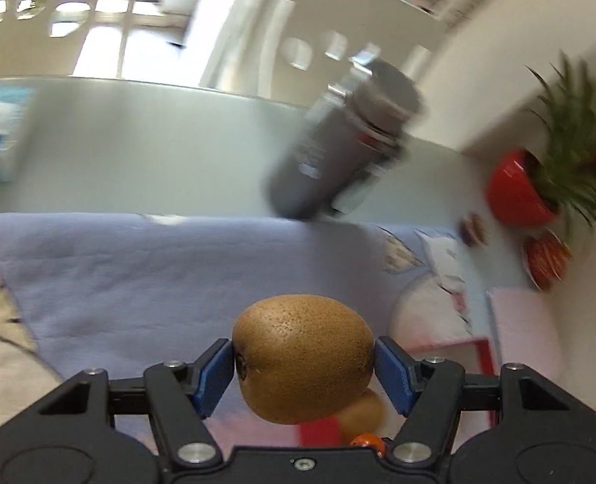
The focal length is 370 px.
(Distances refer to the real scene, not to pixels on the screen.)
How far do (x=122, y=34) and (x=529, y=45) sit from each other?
26.58 inches

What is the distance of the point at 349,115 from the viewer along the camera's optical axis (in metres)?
0.29

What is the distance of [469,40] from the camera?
0.63m

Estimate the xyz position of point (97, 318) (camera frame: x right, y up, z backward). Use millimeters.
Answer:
(-162, -60, -261)

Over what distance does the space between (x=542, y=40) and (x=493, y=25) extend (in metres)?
0.12

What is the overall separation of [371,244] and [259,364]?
0.30 m

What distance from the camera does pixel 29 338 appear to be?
22.5cm

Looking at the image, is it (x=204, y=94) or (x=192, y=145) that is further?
(x=204, y=94)

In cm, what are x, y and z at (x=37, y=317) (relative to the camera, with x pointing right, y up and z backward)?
(-20.8, -5.8, -23.5)

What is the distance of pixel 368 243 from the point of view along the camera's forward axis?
40.9cm

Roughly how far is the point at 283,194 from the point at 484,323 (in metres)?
0.37

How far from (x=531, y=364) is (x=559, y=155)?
14.33 inches

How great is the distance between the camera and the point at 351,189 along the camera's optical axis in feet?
1.18

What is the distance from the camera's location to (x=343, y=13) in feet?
1.57

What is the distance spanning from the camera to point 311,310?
0.437 feet

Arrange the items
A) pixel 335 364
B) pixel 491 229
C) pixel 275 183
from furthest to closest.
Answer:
pixel 491 229, pixel 275 183, pixel 335 364

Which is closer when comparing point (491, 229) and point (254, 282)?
point (254, 282)

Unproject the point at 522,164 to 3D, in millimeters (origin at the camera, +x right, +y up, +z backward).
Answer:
(408, 147, -574)

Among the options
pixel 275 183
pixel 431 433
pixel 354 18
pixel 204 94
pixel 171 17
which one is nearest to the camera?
pixel 431 433

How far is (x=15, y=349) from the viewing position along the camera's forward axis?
21.6 centimetres

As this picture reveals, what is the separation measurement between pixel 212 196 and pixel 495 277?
19.16 inches

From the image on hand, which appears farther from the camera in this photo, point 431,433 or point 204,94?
point 204,94

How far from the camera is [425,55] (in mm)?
599
